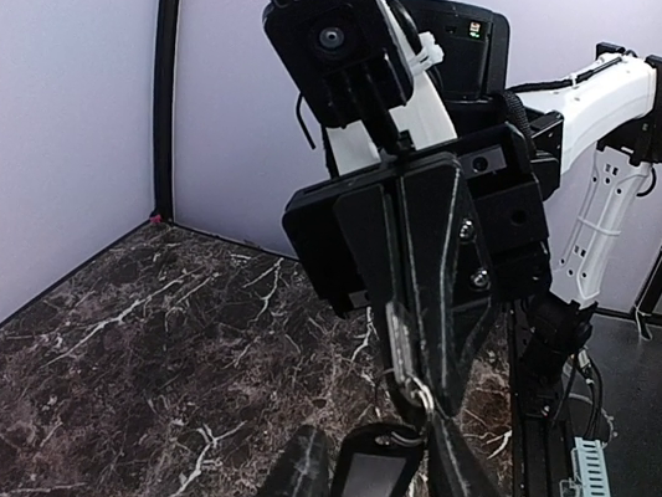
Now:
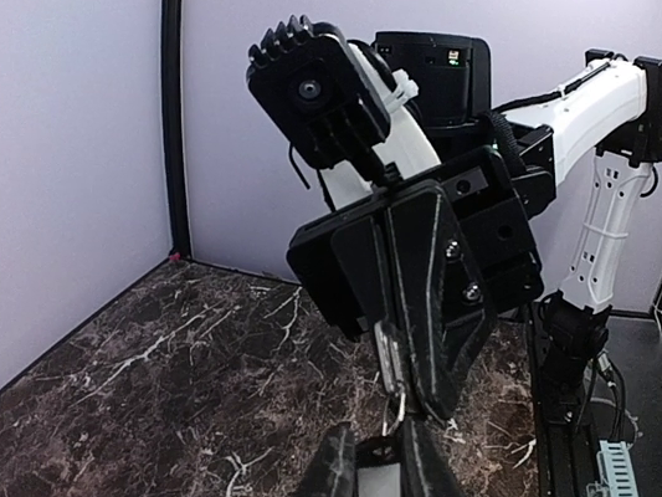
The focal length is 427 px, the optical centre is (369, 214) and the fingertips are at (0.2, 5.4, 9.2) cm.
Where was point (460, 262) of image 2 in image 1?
[472, 244]
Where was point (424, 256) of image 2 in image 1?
[439, 233]
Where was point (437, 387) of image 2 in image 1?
[448, 379]
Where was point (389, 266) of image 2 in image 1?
[399, 240]
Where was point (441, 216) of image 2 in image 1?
[459, 192]
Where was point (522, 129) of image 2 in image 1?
[532, 113]
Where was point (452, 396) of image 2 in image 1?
[459, 389]
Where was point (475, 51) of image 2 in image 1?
[495, 26]
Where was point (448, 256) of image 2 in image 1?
[462, 236]
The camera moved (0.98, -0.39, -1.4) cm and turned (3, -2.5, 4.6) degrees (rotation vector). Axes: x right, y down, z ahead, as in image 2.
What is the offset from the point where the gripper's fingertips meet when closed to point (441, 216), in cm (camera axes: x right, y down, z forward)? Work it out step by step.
In image 1: (459, 192)
Lens distortion: small
Corrected for the turn = (459, 192) rotated by (-3, 2.5, -4.6) degrees = (477, 206)
Disparity in x = 477 - 441 = 36 px
Pixels from centre = 477 - 369 = 108 px
Depth = (focal length × move right - pixels from centre × move ahead) / disparity = (427 × 0.98 - 108 × (-1.4)) / 36 = (418.46 - (-151.2)) / 36 = 569.66 / 36 = 15.8 cm
Right of the camera = (x - centre x) × depth / focal length = (441 - 369) × 15.8 / 427 = 2.7 cm
Down from the camera = (y - centre y) × depth / focal length = (216 - 214) × 15.8 / 427 = 0.1 cm
From the fingertips = (right, down, depth) - fingertips = (2.7, 0.1, 15.8) - (0.2, 5.4, 9.2) = (2.5, -5.3, 6.6) cm
Between the fingers? no
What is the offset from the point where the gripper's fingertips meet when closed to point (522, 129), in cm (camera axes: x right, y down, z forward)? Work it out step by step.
In image 1: (532, 113)
Lens distortion: large, but it mostly cancels out here
Corrected for the turn = (532, 113) rotated by (-3, 2.5, -4.6) degrees = (544, 121)
Disparity in x = 544 - 522 = 22 px
Pixels from centre = 544 - 369 = 175 px
Depth = (focal length × move right - pixels from centre × move ahead) / disparity = (427 × 0.98 - 175 × (-1.4)) / 22 = (418.46 - (-245)) / 22 = 663.46 / 22 = 30.2 cm
Right of the camera ≈ 11.5 cm
Down from the camera ≈ -6.3 cm
From the fingertips = (right, down, depth) - fingertips = (11.5, -6.3, 30.2) - (0.2, 5.4, 9.2) = (11.3, -11.7, 21.0) cm
Between the fingers? no
